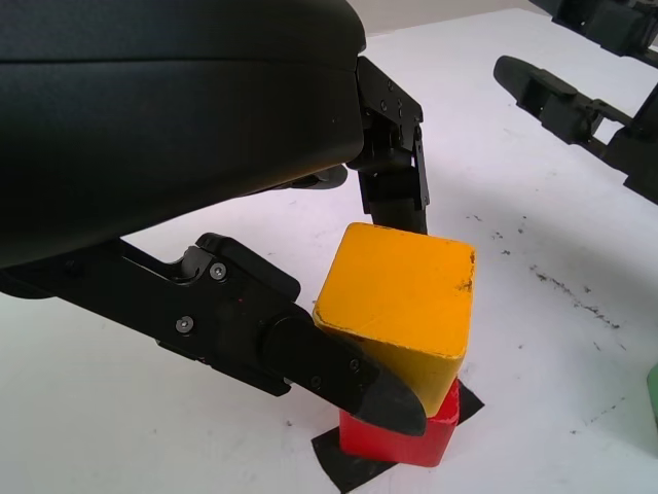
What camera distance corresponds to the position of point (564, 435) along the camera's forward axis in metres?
0.193

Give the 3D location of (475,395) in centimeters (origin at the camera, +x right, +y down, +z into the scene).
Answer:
(7.5, 7.7, 20.3)

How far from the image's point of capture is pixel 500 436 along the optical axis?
19.2 cm

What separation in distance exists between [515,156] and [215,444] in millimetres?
277

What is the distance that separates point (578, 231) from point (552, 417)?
12.8cm

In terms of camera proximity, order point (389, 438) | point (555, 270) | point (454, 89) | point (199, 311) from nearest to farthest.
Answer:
1. point (199, 311)
2. point (389, 438)
3. point (555, 270)
4. point (454, 89)

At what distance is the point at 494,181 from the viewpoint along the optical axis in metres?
0.288

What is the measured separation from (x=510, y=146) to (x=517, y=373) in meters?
0.179

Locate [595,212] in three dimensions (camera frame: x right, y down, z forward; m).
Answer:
(0.184, -0.021, 0.274)

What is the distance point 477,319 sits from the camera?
8.95 inches

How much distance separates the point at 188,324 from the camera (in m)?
0.079

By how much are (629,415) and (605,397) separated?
0.012 metres

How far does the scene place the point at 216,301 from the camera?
0.268ft

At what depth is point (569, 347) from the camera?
0.218 metres

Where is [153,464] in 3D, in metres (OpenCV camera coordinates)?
(-0.078, 0.099, 0.179)

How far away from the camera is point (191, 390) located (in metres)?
0.199

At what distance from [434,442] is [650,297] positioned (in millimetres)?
170

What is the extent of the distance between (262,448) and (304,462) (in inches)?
0.81

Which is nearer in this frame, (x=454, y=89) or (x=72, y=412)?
(x=72, y=412)

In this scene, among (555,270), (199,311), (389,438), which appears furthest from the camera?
(555,270)

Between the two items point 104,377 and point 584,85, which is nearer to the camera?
point 104,377

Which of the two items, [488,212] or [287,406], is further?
[488,212]

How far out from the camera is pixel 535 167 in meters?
0.299
